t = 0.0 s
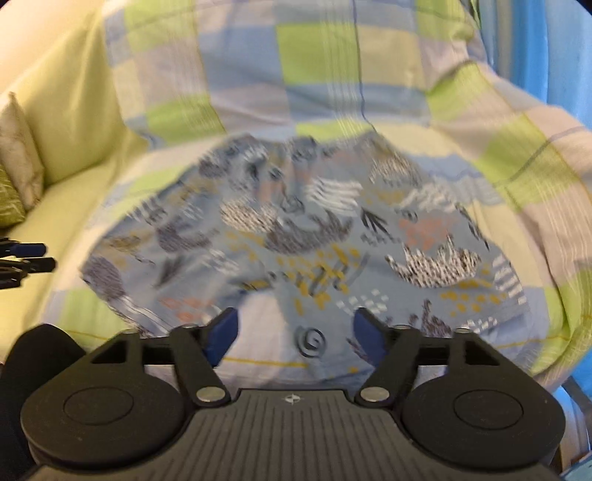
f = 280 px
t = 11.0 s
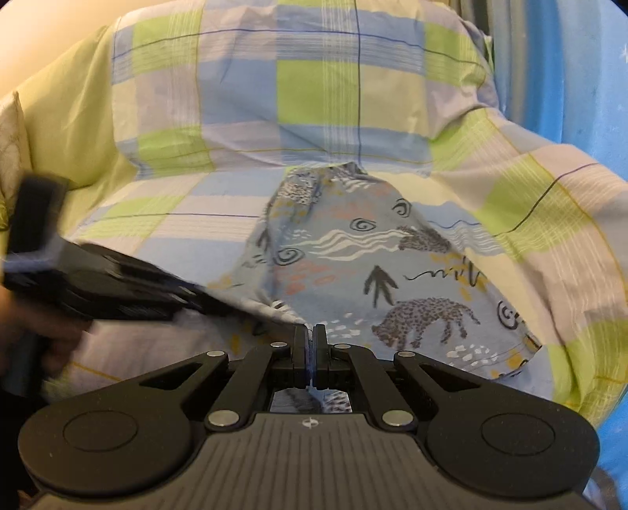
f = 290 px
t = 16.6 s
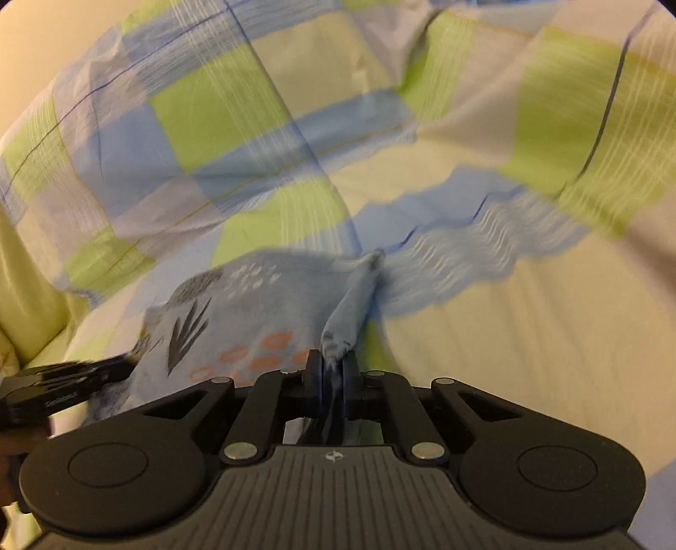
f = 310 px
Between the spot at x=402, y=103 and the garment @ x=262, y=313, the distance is 380 millimetres.
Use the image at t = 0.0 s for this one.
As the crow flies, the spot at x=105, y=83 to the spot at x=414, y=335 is 789 millimetres.
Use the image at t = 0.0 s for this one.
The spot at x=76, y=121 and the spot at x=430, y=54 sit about 919 millimetres from each other.
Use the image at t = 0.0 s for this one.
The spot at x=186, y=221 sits 351 millimetres from the camera.
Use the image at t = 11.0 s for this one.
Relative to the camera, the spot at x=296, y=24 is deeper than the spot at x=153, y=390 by 375 millimetres.
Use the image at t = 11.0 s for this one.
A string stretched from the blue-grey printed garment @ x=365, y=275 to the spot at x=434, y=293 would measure 74 millimetres.
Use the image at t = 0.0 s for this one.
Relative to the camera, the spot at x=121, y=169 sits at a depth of 608 millimetres.
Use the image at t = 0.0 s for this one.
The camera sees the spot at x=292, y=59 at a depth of 470 millimetres.
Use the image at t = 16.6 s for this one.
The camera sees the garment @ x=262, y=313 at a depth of 202 millimetres.
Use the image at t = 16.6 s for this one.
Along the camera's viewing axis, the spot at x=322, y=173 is 416 millimetres out.
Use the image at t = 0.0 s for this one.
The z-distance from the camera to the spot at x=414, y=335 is 87 millimetres.
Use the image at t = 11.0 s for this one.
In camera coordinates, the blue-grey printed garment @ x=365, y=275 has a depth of 304 millimetres.
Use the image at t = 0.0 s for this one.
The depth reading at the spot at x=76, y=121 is 522 millimetres.
